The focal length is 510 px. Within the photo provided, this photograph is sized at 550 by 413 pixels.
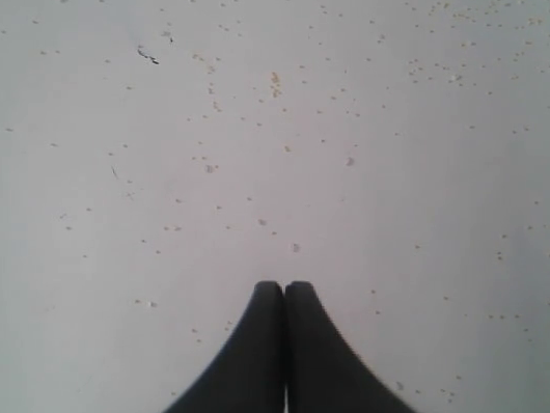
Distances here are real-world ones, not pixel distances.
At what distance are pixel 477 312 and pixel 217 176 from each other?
0.533 feet

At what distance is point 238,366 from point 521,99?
0.927 ft

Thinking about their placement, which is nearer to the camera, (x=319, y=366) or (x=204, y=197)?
(x=319, y=366)

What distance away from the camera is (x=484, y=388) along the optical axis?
0.282 metres

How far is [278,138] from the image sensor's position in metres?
0.291

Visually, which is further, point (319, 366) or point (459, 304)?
point (459, 304)

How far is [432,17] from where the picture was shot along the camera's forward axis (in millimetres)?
306

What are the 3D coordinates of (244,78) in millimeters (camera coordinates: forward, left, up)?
(294, 18, 75)

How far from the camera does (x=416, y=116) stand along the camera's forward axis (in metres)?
0.298

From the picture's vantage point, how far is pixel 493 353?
28.5cm

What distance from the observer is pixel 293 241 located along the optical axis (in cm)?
28.5

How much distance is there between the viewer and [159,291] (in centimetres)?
27.7

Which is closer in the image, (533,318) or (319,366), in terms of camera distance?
(319,366)

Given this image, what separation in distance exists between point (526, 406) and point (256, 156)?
0.199m

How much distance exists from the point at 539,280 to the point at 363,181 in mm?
112

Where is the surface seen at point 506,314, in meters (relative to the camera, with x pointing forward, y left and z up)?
(0.287, -0.128, -0.060)

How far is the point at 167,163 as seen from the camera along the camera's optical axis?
28.5cm

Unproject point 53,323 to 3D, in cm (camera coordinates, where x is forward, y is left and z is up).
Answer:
(27.2, 11.6, -6.1)

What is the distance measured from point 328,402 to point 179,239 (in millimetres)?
218

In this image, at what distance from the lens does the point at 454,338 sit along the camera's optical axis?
0.284m

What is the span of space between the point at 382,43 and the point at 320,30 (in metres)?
0.038
